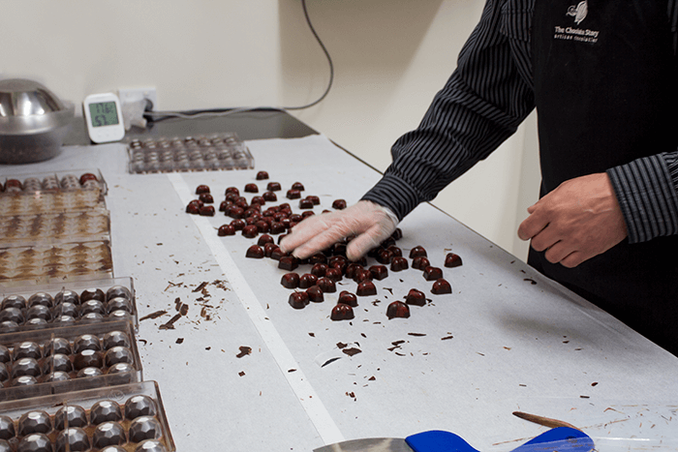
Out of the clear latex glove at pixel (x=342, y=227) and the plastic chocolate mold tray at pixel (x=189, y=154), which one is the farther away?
the plastic chocolate mold tray
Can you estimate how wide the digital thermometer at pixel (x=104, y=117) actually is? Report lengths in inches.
3.3 in
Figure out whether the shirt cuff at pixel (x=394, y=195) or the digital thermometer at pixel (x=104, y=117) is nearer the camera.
the shirt cuff
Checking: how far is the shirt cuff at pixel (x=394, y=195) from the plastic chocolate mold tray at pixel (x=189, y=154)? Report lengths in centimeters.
59.4 cm
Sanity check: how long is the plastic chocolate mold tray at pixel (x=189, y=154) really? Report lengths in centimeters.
25.8 cm
